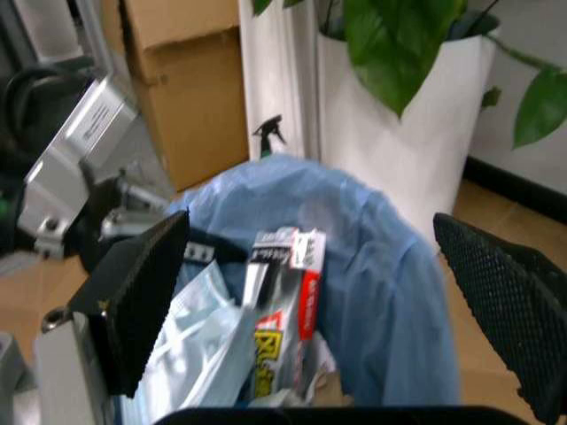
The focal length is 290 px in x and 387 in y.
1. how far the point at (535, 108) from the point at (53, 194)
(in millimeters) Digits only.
577
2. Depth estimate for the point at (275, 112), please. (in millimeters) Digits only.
961
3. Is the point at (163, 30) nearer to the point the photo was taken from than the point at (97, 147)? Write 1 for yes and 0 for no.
0
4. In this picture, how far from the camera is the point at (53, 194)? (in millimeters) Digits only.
230
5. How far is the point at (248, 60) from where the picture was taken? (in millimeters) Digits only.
873
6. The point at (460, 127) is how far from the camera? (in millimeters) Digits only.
590
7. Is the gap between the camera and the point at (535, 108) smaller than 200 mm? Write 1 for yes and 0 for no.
0
